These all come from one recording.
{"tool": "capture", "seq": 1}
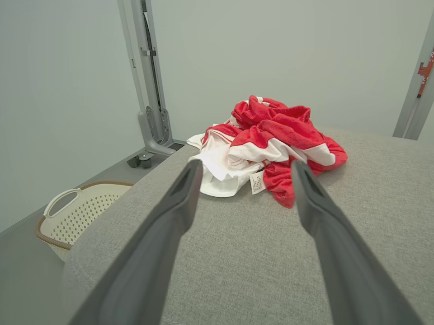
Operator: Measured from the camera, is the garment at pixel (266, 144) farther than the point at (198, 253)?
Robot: Yes.
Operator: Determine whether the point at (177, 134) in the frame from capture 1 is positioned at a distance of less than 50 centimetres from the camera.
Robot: No.
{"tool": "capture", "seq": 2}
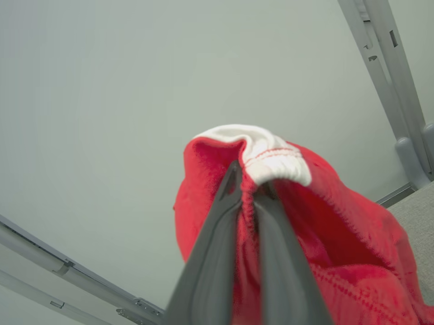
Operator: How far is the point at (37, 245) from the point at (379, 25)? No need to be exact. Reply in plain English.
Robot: The vector from the point at (37, 245) to the point at (379, 25) has a length of 104 centimetres.
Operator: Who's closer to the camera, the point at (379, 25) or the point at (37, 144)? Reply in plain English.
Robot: In the comparison between the point at (379, 25) and the point at (37, 144), the closer to the camera is the point at (379, 25).
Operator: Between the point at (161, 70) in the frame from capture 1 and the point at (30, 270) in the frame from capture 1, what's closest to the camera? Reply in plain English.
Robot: Comparing the point at (161, 70) in the frame from capture 1 with the point at (30, 270) in the frame from capture 1, the nearer to the camera is the point at (30, 270) in the frame from capture 1.
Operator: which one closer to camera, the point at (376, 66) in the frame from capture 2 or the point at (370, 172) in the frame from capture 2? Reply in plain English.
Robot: Of the point at (376, 66) in the frame from capture 2 and the point at (370, 172) in the frame from capture 2, the camera is closer to the point at (376, 66) in the frame from capture 2.
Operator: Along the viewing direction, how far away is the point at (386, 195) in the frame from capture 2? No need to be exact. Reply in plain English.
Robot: The camera depth at the point at (386, 195) in the frame from capture 2 is 58 centimetres.
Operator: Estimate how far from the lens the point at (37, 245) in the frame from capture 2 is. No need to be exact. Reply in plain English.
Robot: From where the picture was taken, the point at (37, 245) in the frame from capture 2 is about 70 centimetres away.
